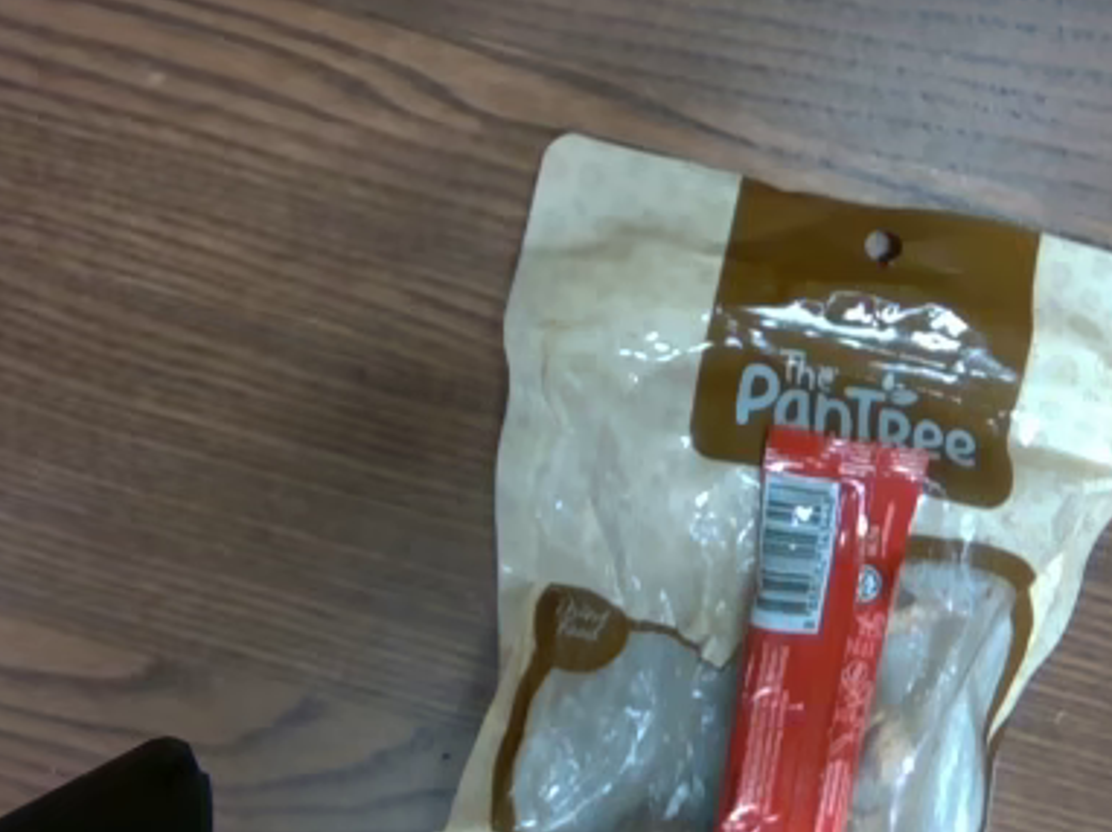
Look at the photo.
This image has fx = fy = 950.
Query: When the packet at (732, 309) is dragged toward the photo's centre, which side of it trails, right or left?
Result: right
Query: After turning the picture upside down, would the packet at (732, 309) end up nearer the top edge than the barcode at (801, 498)?
Result: no
Query: Which way should the wrist camera pan, left or right, to bring the packet at (732, 309) to the middle of the image?
Result: right
Query: If you read the image row by row starting at the top edge, which of the barcode at (801, 498) or the packet at (732, 309) comes up first?
Result: the packet
